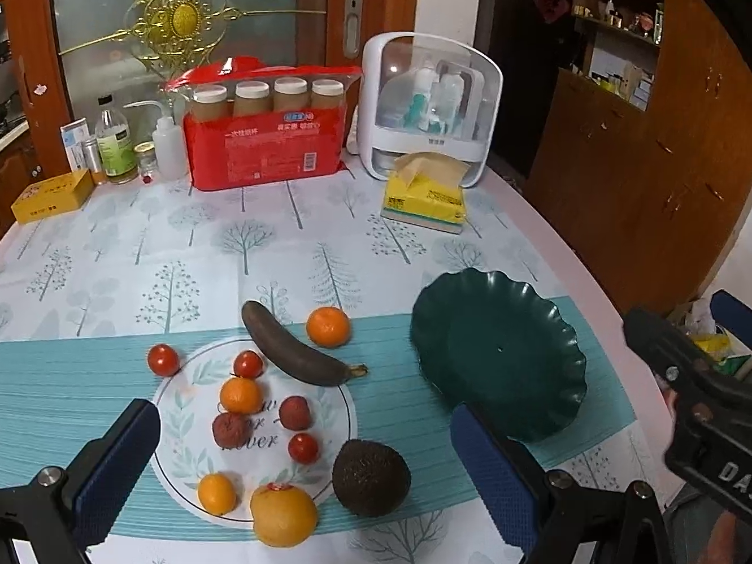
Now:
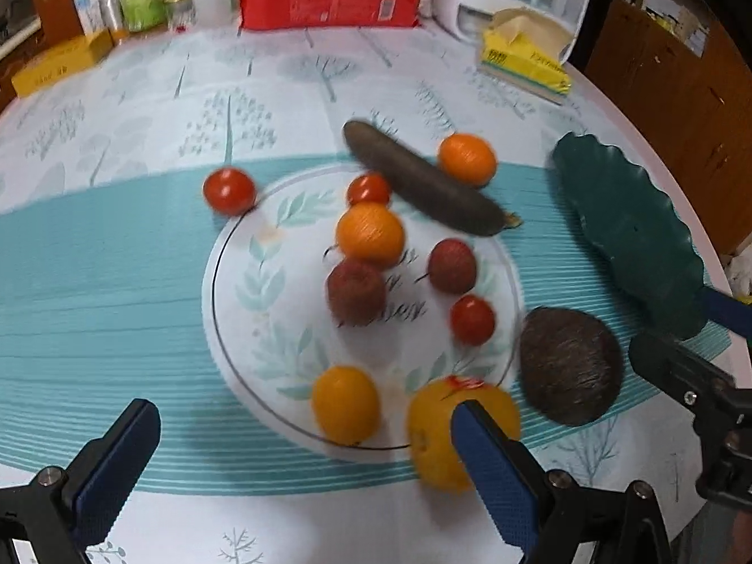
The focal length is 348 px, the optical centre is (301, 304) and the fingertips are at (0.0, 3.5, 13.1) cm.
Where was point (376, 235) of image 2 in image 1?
[238, 398]
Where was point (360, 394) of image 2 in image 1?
[220, 488]
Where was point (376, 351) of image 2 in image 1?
[243, 464]
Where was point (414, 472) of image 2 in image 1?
[256, 535]
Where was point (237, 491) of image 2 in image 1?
[158, 537]
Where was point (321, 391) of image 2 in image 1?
[201, 485]
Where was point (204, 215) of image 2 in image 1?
[149, 373]
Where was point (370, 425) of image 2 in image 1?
[226, 505]
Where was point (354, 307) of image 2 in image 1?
[225, 440]
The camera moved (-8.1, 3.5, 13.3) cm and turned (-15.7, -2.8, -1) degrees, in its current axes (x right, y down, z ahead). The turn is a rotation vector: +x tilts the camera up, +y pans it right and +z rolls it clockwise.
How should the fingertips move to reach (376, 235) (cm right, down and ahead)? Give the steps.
Match in image 1: (238, 398)
Lens distortion: small
Corrected for the turn = (238, 398) rotated by (15.7, 2.8, 1) degrees = (257, 299)
Parallax in x = 257 - 376 = -119 px
Pixels from centre = 257 - 301 = -44 px
Depth = (focal length * move right - pixels from centre * move ahead) / parallax = (348 * (-8.1) - (-44) * 13.3) / (-119) = (-2818.8 - (-585.2)) / (-119) = -2233.6 / (-119) = 18.8 cm
Right of the camera: about 4.2 cm
Down from the camera: about -3.8 cm
Offset = (right, down, depth) - fingertips = (4.2, -3.8, 18.8) - (0.0, 3.5, 13.1) = (4.2, -7.3, 5.7) cm
Would the fingertips close on that exact spot? no
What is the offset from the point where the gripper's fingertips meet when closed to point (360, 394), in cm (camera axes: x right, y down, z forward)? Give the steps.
Match in image 1: (220, 488)
Lens distortion: too large to triangulate
Estimated depth: about 14.7 cm
Right of the camera = (x - centre x) * depth / focal length = (360 - 301) * 14.7 / 348 = 2.5 cm
Down from the camera = (y - centre y) * depth / focal length = (394 - 304) * 14.7 / 348 = 3.8 cm
Offset = (right, down, depth) - fingertips = (2.5, 3.8, 14.7) - (0.0, 3.5, 13.1) = (2.5, 0.3, 1.6) cm
Would the fingertips close on that exact spot? maybe
